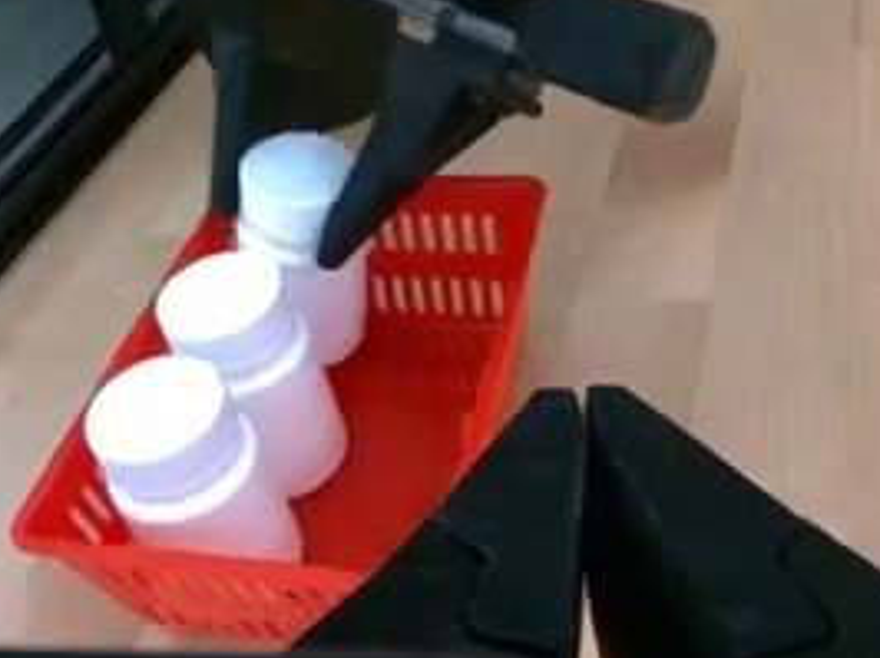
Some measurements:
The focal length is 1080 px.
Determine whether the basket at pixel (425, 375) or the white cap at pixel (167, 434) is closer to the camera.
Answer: The white cap, I think.
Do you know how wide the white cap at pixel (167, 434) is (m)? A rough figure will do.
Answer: My estimate is 0.03 m.
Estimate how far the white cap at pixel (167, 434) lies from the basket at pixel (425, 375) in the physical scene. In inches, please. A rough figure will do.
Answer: ~5 in
